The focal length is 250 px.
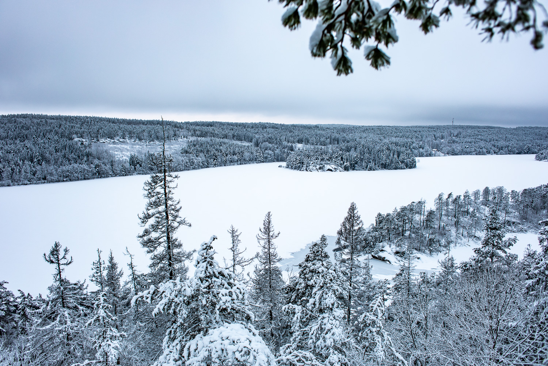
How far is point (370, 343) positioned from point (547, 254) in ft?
26.9

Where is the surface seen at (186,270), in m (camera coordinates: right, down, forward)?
(-4.75, 4.75, 13.34)

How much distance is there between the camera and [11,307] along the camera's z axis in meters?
16.0

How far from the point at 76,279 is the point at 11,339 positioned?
15.0m

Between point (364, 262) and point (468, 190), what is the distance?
72.4m

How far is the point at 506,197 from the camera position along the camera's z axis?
61469mm

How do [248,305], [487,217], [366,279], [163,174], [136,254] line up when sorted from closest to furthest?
[248,305] < [163,174] < [366,279] < [136,254] < [487,217]

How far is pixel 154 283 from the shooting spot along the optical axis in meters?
12.0

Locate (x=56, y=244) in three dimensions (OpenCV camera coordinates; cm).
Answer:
(-1240, 348, 1398)

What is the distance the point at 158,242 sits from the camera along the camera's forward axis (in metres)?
12.1

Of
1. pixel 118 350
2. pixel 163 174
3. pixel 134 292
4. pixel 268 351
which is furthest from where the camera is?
pixel 134 292

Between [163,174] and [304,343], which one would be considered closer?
[304,343]

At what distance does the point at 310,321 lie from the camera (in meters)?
9.70

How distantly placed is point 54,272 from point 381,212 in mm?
57199

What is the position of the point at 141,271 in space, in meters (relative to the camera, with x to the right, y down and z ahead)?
(-14.60, 9.77, 27.09)

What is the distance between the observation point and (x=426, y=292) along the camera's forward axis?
19.1 m

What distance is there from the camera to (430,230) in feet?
160

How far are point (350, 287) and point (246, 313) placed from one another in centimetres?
1315

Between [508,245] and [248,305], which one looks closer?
[248,305]

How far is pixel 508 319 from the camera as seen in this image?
8203 mm

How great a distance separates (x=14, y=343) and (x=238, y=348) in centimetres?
1749

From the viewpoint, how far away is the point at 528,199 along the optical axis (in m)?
60.3
